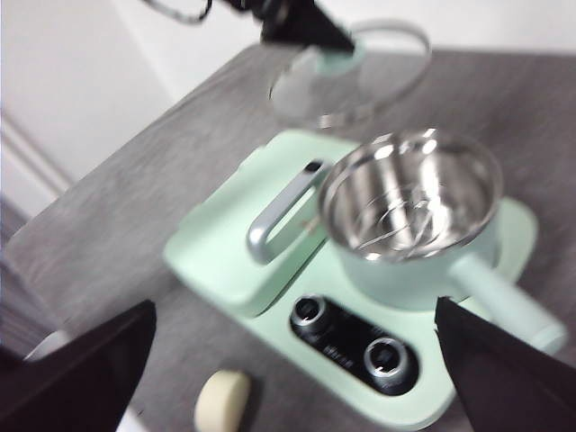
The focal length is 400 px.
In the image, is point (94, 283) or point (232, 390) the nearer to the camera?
point (232, 390)

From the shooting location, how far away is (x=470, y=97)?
2.099ft

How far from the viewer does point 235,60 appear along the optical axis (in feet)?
3.38

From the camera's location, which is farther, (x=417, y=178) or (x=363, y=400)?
(x=417, y=178)

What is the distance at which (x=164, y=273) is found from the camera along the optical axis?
586mm

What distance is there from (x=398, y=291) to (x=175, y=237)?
28.0 centimetres

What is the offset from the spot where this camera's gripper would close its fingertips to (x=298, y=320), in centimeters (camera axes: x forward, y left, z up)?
(25.7, -0.2, -7.0)

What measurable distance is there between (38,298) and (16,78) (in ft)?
3.12

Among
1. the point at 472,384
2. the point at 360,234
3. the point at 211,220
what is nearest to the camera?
the point at 472,384

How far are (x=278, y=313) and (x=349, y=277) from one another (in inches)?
3.22

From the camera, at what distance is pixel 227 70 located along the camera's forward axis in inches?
39.67

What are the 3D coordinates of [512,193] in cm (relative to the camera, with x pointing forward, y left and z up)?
(49.1, -26.1, 2.6)

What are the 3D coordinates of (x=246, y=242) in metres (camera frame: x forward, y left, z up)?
(0.416, 0.050, -0.029)

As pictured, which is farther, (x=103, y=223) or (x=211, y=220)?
(x=103, y=223)

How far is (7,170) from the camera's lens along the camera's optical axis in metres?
1.33

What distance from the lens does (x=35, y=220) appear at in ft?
2.61

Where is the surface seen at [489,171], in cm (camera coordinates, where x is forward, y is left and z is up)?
(34.0, -16.2, 3.6)

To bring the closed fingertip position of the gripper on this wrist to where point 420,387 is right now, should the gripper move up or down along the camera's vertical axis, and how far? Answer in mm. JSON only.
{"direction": "down", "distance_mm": 109}

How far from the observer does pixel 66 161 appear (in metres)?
1.46

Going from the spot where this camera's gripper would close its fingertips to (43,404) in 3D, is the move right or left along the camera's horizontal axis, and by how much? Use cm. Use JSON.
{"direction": "left", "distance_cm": 4.8}

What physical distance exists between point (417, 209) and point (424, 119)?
0.30 metres

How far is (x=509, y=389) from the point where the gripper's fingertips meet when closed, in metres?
0.06

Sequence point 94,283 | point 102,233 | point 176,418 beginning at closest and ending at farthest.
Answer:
1. point 176,418
2. point 94,283
3. point 102,233

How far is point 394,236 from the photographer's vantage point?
0.38m

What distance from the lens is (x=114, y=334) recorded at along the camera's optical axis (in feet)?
0.33

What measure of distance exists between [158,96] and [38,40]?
0.43 meters

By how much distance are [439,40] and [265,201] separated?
518 millimetres
